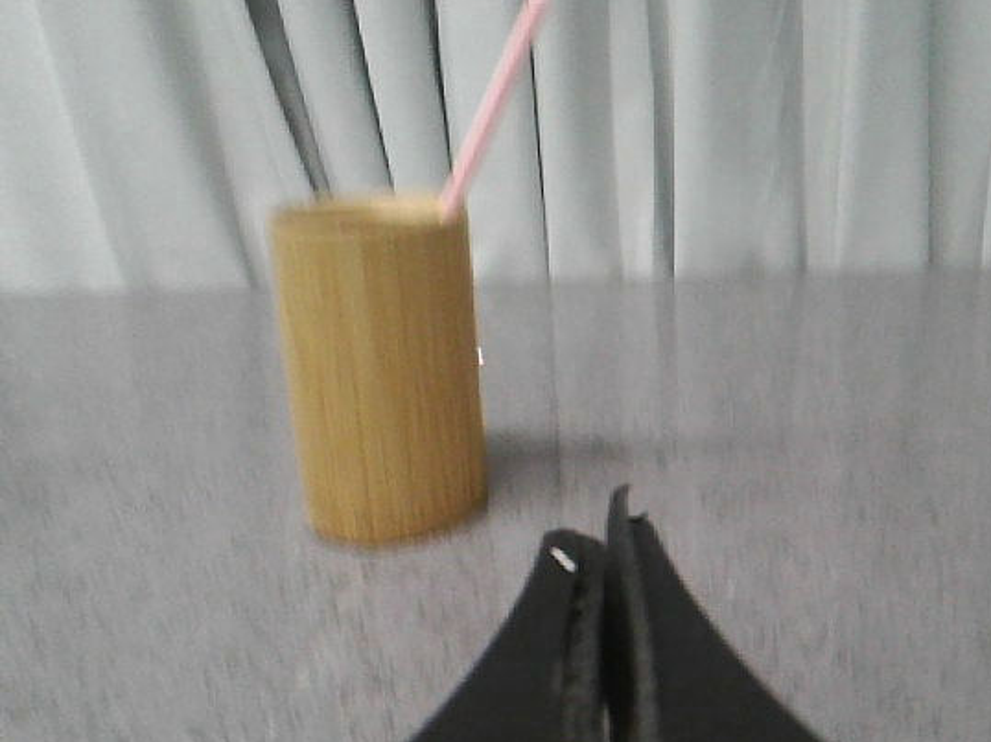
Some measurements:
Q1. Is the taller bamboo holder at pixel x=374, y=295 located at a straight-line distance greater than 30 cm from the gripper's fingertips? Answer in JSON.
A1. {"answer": false}

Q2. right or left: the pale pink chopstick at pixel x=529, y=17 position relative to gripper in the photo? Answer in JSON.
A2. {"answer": "left"}

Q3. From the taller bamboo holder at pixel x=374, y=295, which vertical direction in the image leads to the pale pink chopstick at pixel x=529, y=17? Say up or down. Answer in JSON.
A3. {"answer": "up"}

